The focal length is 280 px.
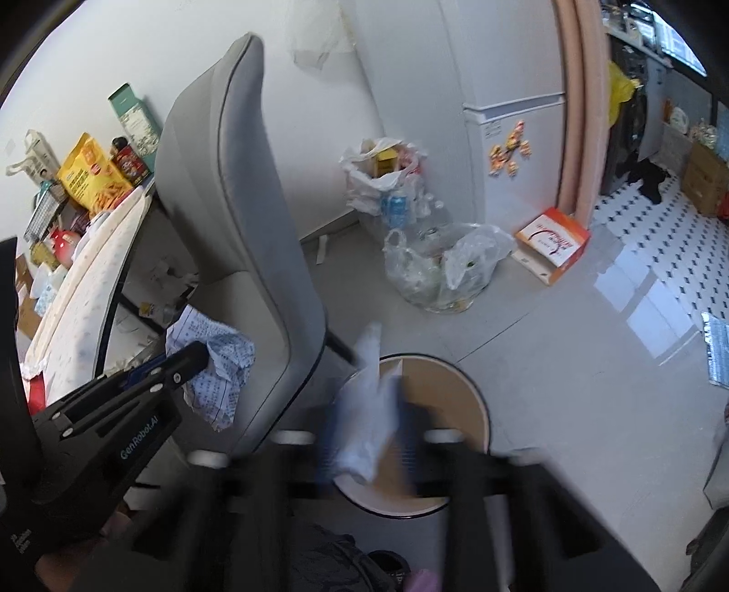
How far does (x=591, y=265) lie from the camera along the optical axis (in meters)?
0.82

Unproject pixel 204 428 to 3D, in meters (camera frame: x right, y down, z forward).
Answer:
(-0.292, 0.212, 0.422)

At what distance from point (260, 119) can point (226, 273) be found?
0.46 metres

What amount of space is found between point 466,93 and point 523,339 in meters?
0.72

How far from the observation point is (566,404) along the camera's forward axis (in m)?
0.62

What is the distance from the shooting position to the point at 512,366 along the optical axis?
0.74 m

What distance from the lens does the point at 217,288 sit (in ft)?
2.06

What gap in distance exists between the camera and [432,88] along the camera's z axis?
56.1cm

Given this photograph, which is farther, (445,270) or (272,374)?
(445,270)

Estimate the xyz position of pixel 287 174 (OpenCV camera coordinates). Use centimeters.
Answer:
(-31.1, -56.3, 101.1)

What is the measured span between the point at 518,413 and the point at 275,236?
2.437 feet

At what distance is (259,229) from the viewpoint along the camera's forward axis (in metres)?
0.29

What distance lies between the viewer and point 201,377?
0.16m

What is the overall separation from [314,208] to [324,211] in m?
0.05

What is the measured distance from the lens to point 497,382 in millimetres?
732

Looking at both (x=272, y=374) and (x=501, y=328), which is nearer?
(x=272, y=374)

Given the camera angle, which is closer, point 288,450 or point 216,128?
point 288,450

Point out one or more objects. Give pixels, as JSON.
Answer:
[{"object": "blurry white tissue wad", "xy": [369, 410]}]
